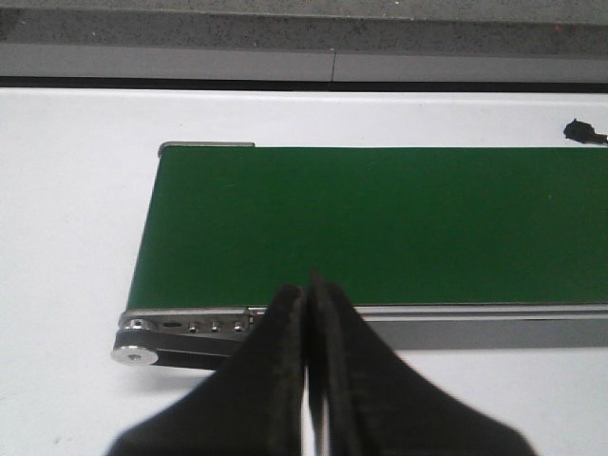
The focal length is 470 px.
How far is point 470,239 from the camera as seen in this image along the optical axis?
347mm

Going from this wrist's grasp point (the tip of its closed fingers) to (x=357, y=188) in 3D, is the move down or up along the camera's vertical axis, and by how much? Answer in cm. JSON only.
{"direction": "up", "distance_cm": 4.9}

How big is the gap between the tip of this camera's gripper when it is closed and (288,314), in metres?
0.026

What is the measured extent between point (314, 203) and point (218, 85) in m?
0.268

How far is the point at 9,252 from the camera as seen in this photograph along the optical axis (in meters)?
0.398

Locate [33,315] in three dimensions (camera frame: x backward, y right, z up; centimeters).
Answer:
(-36.5, -20.9, -8.2)

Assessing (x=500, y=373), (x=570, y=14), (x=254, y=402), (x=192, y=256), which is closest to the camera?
(x=254, y=402)

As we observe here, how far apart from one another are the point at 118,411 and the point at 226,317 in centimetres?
10.8

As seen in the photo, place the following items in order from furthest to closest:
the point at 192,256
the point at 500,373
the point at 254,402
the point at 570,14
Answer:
the point at 570,14, the point at 500,373, the point at 192,256, the point at 254,402

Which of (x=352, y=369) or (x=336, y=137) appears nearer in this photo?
(x=352, y=369)

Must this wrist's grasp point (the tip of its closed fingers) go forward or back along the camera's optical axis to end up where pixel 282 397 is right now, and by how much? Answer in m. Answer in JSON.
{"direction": "back", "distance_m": 0.052}

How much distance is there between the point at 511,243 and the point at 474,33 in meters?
0.272

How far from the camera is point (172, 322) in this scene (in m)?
0.298

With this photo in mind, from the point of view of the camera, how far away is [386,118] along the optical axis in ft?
1.771

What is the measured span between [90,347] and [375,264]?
0.220 meters

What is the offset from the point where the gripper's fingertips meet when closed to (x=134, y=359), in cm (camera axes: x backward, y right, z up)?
(-17.4, -10.4, -6.0)

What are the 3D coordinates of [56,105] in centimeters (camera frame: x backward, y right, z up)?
(-52.0, -27.3, 11.3)

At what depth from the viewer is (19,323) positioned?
1.181 feet

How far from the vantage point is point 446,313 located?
0.315m

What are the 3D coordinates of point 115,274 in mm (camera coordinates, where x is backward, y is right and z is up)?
(-391, -157, -54)

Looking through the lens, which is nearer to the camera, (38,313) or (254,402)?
(254,402)

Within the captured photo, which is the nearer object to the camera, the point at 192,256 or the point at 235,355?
the point at 235,355

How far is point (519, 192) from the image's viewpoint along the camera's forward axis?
380 millimetres

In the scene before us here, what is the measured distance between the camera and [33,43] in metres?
0.501

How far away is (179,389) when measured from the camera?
1.104ft

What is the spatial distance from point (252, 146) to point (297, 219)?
3.39 inches

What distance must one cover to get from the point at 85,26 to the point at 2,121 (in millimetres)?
134
